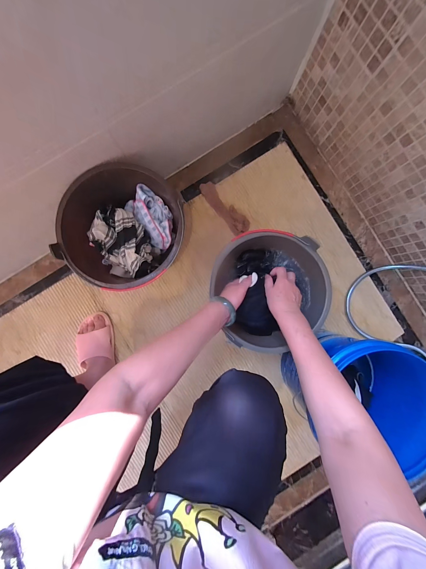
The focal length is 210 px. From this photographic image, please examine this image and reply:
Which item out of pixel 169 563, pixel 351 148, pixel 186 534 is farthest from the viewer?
pixel 351 148

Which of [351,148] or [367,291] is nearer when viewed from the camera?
[351,148]

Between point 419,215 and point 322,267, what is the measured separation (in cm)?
27.5

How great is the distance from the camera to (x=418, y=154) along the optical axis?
43.6 centimetres

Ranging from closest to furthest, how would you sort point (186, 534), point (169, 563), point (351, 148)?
point (169, 563) < point (186, 534) < point (351, 148)

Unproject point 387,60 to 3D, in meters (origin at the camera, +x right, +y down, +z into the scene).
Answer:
(0.317, -0.406, 0.389)

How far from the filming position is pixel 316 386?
0.336 meters

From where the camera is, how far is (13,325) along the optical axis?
0.600 m

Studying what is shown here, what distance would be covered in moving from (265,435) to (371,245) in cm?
63.6

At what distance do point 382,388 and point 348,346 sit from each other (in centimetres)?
17.0

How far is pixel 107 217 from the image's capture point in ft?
1.561

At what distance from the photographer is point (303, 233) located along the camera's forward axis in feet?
2.084

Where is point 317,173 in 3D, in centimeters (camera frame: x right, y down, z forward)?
(31.4, -33.2, 63.9)

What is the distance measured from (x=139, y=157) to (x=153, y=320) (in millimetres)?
413

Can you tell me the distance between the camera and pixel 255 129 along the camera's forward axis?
0.624 m

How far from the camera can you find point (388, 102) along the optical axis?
42.6 centimetres

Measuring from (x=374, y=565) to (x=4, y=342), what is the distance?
2.717 feet

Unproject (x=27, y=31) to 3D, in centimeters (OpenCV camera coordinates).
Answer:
(-19.8, -27.0, 22.9)

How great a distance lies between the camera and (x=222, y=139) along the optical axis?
24.17 inches

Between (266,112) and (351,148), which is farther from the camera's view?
(266,112)

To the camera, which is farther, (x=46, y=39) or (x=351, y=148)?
(x=351, y=148)

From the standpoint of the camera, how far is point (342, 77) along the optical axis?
465 millimetres

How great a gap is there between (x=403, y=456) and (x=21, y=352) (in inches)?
37.16
